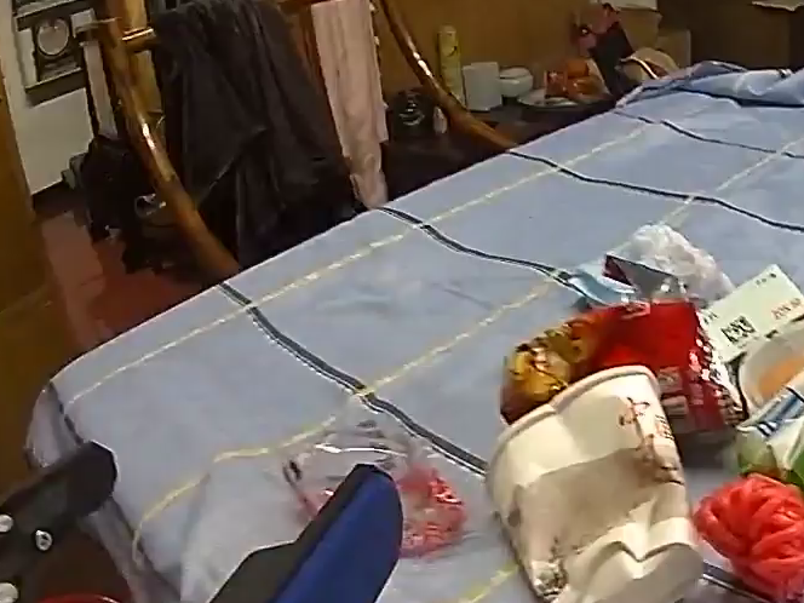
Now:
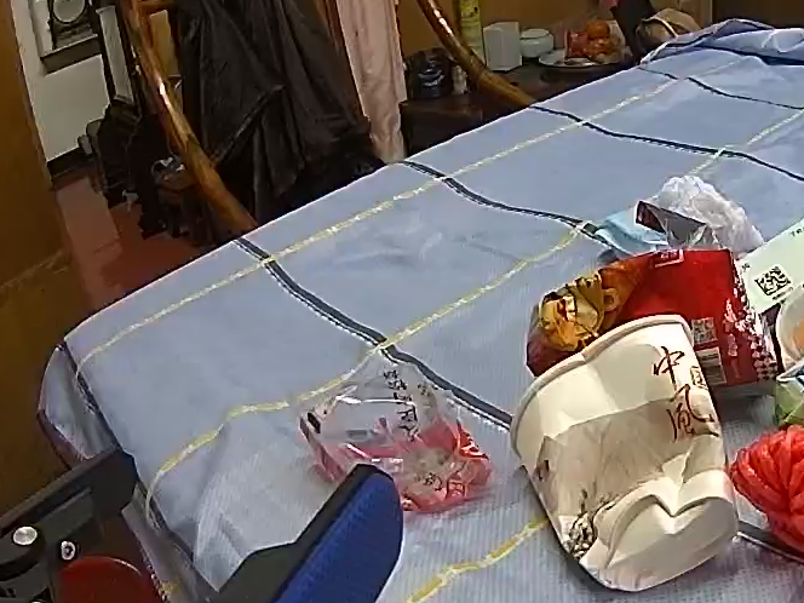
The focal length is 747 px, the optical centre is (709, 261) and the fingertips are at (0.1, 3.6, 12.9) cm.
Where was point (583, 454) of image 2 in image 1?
[553, 502]
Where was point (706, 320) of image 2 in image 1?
[671, 369]
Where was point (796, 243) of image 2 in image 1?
[761, 293]
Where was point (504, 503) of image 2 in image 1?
[479, 547]
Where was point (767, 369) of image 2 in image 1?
[731, 417]
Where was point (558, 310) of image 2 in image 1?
[529, 361]
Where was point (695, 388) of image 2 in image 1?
[660, 438]
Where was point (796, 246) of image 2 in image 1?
[761, 295]
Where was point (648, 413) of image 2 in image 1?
[615, 462]
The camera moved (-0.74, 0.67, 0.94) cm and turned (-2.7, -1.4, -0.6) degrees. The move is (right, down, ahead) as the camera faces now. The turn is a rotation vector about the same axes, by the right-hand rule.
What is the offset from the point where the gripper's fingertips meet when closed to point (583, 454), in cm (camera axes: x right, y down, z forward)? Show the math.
In image 1: (553, 502)
Lens distortion: too large to triangulate
Depth by eye ≈ 27.1 cm
Right of the camera ≈ -4.7 cm
Down from the camera ≈ 7.3 cm
Offset = (right, down, depth) − fingertips = (-4.7, 7.3, 27.1) − (0.1, 3.6, 12.9) = (-4.8, 3.7, 14.2) cm
Would closing now pinch that exact spot? no
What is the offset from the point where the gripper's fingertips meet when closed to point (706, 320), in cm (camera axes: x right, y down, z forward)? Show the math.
In image 1: (671, 369)
Lens distortion: small
With the camera's turn undone = (671, 369) rotated by (2.7, 1.4, 0.6) degrees = (689, 333)
Shift in x = 689 − 706 = -17 px
Pixels from centre = 689 − 709 = -20 px
Depth = (focal length × move right − pixels from centre × move ahead) ÷ shift = (747 × (-0.74) − (-20) × 0.94) ÷ (-17) = (-552.78 − (-18.8)) ÷ (-17) = -533.98 ÷ (-17) = 31.4 cm
Right of the camera = (x − centre x) × depth ÷ focal length = (706 − 709) × 31.4 ÷ 747 = -0.1 cm
Down from the camera = (y − centre y) × depth ÷ focal length = (320 − 261) × 31.4 ÷ 747 = 2.5 cm
Offset = (right, down, depth) − fingertips = (-0.1, 2.5, 31.4) − (0.1, 3.6, 12.9) = (-0.2, -1.1, 18.5) cm
Would closing now pinch that exact spot? no
